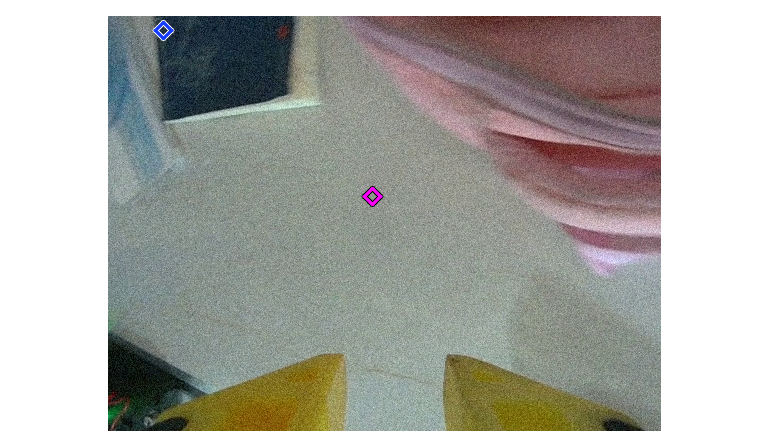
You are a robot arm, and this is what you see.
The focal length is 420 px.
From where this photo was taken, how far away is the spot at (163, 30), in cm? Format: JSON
{"estimate_cm": 28.4}
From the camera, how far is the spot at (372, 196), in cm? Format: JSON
{"estimate_cm": 23.3}
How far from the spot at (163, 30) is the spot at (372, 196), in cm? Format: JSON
{"estimate_cm": 19.2}
